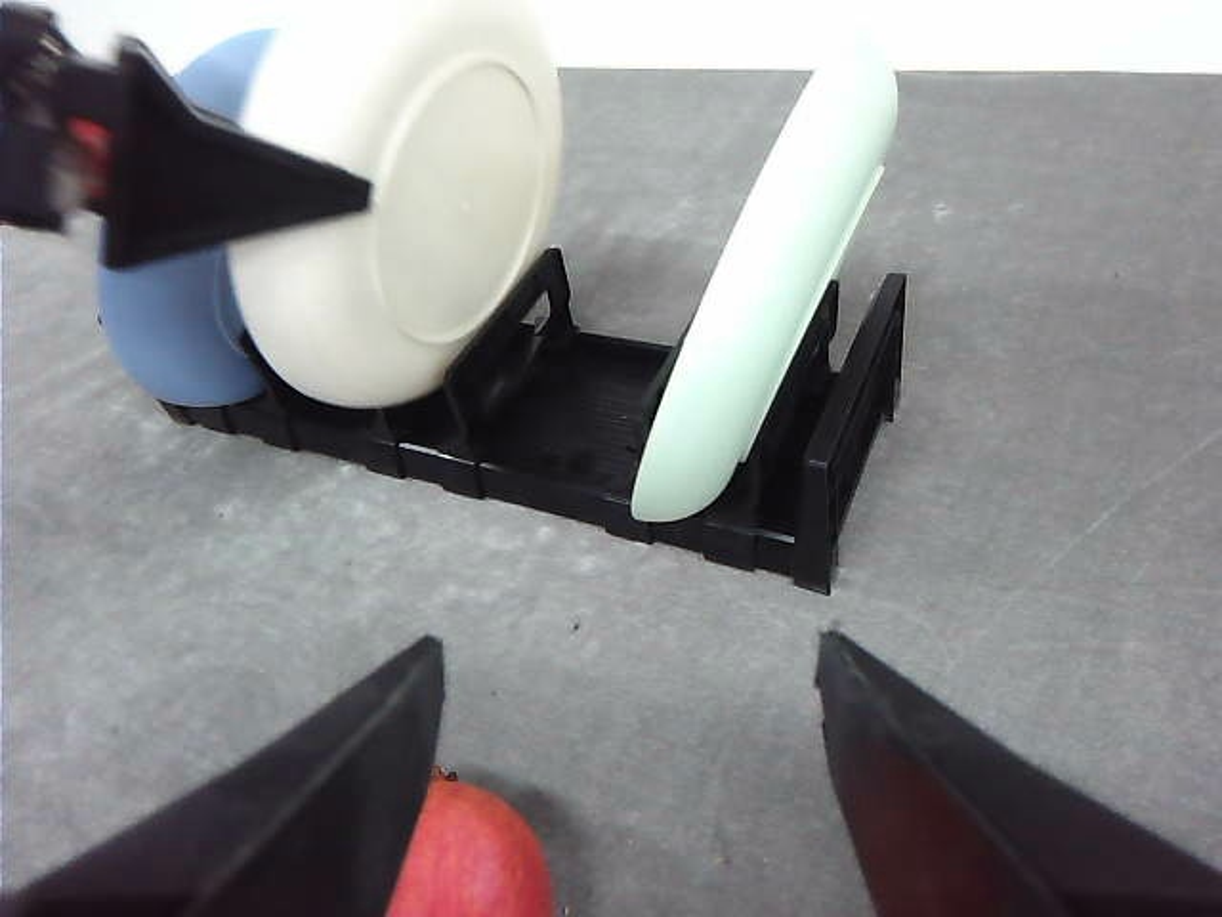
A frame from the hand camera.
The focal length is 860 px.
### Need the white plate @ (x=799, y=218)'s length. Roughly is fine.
It's 17 centimeters long.

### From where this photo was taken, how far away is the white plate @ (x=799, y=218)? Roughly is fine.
25 centimeters, roughly.

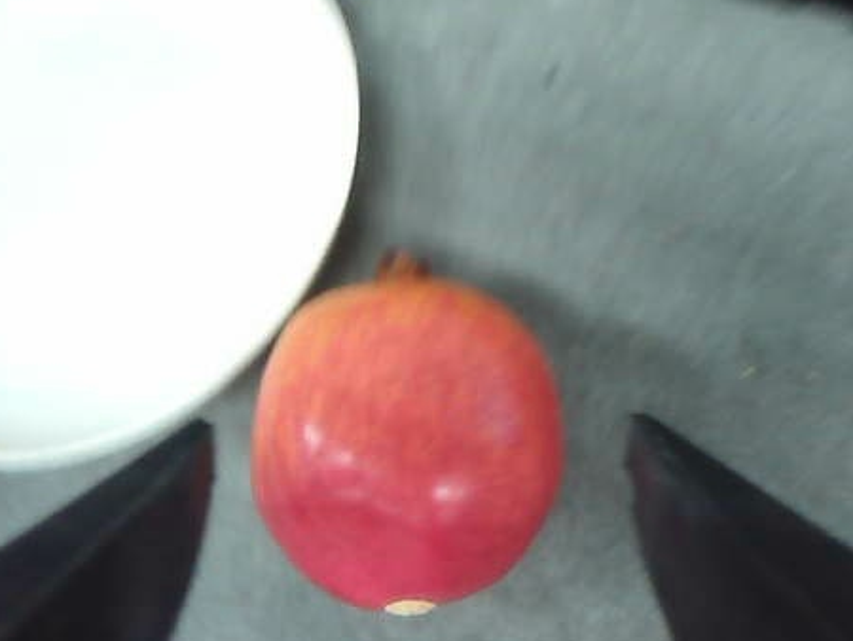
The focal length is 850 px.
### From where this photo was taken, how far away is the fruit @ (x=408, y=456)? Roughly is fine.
18 centimeters, roughly.

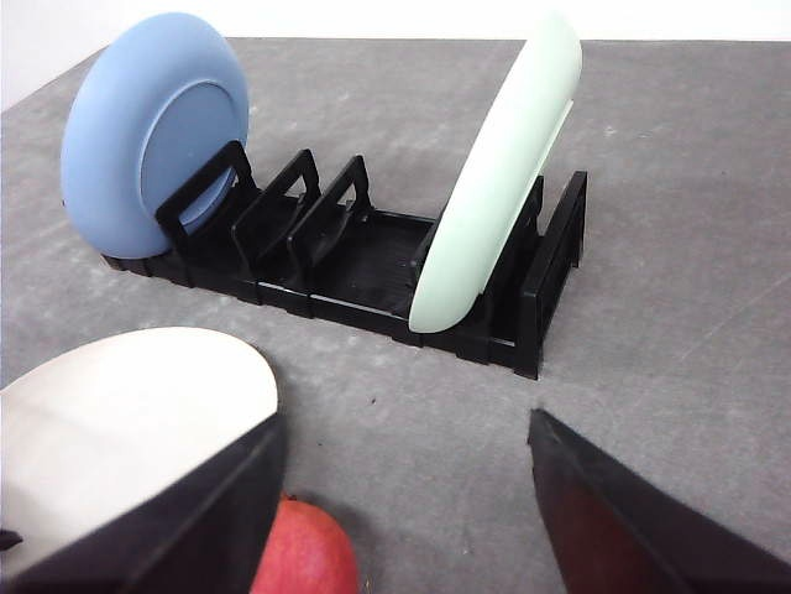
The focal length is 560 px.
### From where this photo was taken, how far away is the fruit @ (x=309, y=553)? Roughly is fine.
24 centimeters, roughly.

